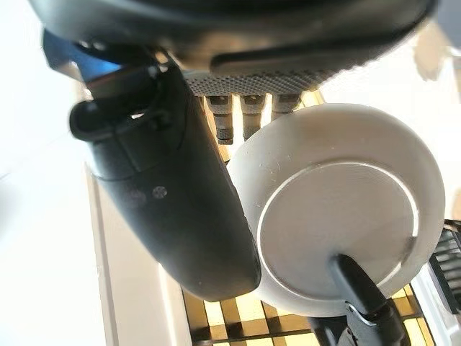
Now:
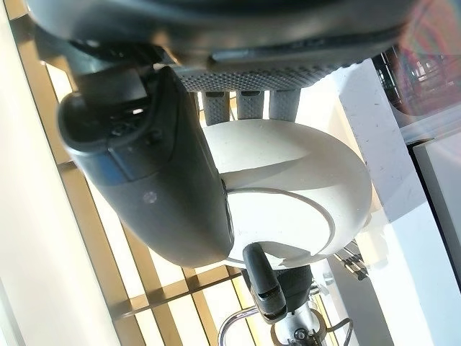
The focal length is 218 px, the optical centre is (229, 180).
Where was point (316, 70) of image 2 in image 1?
on the gripper
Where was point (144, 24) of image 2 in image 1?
on the gripper
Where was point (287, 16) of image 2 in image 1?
on the gripper
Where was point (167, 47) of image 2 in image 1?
on the gripper
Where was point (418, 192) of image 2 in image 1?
out of view
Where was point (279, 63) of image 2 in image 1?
on the gripper
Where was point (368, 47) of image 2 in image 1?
on the gripper
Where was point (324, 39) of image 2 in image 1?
on the gripper
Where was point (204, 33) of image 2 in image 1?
on the gripper
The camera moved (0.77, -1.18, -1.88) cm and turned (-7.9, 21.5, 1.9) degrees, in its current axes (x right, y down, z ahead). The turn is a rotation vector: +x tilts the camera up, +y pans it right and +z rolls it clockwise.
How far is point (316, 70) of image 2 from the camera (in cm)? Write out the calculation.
Match in image 1: it moves with the camera, so can't triangulate
Depth ≈ 6.0 cm
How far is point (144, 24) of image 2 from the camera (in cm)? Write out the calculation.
Match in image 1: it moves with the camera, so can't triangulate
Depth ≈ 4.0 cm
